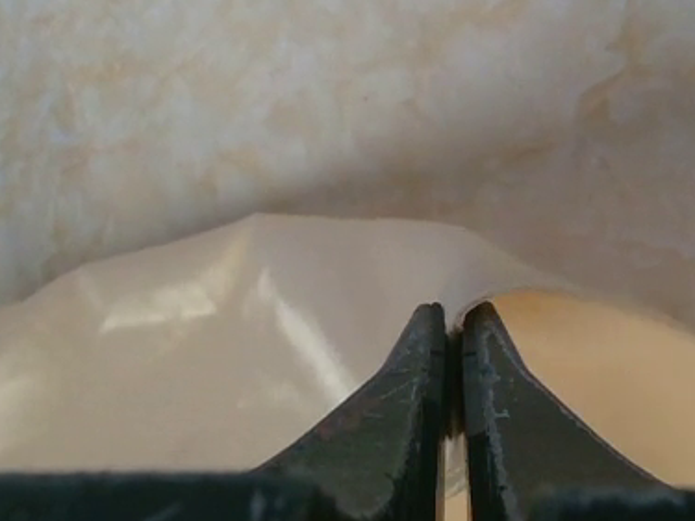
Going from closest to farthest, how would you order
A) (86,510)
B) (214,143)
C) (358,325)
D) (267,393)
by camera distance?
(86,510) → (358,325) → (267,393) → (214,143)

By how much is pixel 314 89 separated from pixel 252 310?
0.10 metres

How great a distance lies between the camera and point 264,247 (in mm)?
310

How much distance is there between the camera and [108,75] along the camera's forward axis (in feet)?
1.44

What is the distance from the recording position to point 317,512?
38 millimetres

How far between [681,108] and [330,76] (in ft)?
0.50

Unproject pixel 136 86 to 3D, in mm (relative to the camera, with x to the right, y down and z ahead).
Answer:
(-105, -89, 426)

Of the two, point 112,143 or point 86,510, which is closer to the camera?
point 86,510

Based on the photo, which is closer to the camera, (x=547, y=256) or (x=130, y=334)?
(x=547, y=256)

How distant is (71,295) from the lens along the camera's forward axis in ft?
1.18

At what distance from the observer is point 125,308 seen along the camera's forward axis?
34.7cm

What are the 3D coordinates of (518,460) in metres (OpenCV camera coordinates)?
(0.017, 0.019, 0.077)

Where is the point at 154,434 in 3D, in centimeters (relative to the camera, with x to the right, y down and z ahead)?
(-7.9, 7.3, 36.1)

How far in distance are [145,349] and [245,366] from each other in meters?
0.05

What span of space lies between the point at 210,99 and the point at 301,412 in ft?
0.53

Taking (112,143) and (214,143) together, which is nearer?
(214,143)

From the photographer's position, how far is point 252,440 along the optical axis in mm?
341

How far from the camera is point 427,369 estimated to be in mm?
107

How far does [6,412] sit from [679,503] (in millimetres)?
380

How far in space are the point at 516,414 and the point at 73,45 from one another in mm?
420

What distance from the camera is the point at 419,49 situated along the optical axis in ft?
1.03

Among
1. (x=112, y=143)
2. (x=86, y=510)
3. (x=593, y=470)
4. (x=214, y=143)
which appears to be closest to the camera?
(x=86, y=510)

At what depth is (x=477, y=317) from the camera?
13.0 centimetres
